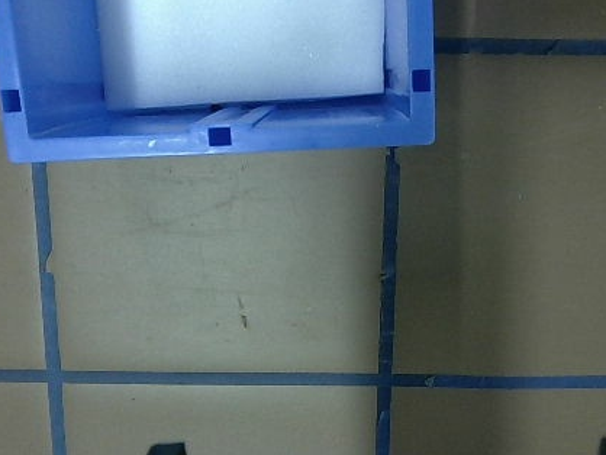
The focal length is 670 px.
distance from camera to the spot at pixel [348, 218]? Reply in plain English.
I'd estimate 465 mm.
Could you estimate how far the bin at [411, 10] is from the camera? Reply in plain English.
Looks like 304 mm.
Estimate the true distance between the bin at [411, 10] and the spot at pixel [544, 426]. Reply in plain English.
Roughly 338 mm.
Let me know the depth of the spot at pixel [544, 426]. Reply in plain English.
I'd say 493 mm.
